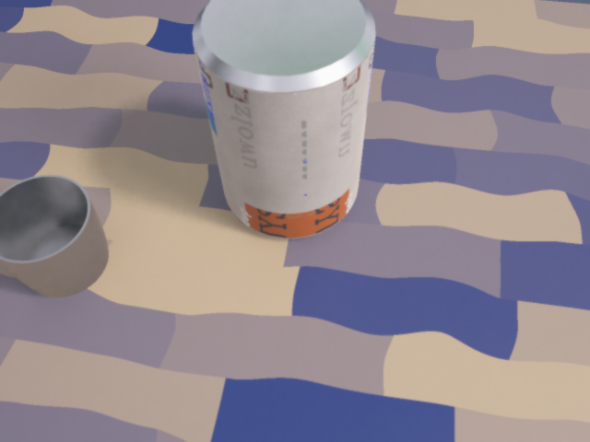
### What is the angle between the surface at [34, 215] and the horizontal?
Approx. 85°.

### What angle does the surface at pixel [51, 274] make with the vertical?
Approx. 2°.

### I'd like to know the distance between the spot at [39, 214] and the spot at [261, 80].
Approx. 6.0in.

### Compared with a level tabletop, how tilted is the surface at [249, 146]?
Approx. 90°.

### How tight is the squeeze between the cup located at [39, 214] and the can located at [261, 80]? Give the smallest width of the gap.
Approx. 2.5in.

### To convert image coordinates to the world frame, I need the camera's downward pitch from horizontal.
Approx. 56°.

